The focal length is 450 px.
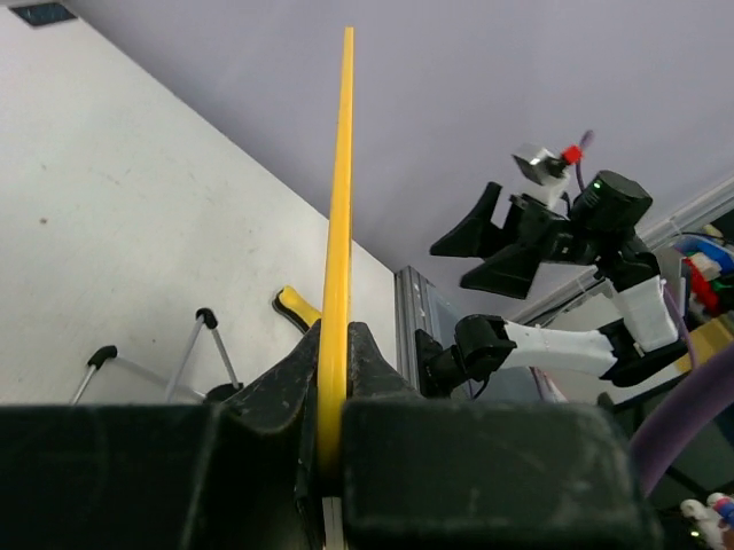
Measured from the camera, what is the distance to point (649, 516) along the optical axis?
3.0 cm

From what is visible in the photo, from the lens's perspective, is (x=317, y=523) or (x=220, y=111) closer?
(x=317, y=523)

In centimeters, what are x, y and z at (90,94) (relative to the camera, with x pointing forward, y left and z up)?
(57.4, 34.6, 23.8)

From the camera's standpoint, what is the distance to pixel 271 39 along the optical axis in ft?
2.346

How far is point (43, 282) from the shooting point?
38.3 centimetres

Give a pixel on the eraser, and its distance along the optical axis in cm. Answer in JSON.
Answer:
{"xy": [296, 305], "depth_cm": 59.1}

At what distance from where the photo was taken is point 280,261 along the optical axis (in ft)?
2.154

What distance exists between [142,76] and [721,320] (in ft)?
9.495

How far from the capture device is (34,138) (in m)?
0.469

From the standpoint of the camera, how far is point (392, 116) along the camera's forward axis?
785 millimetres

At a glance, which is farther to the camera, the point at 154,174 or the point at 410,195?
the point at 410,195

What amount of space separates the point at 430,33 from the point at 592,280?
60.5 centimetres

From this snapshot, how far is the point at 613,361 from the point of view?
27.94 inches

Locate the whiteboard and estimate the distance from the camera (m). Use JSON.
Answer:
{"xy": [149, 206], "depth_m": 0.532}

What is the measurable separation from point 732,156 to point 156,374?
1.003 m

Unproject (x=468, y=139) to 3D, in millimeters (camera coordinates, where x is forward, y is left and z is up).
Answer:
(808, -198, 252)

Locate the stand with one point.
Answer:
(209,320)

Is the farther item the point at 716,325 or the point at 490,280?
the point at 716,325

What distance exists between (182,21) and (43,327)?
56.0 centimetres

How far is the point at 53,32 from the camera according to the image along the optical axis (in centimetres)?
59.8
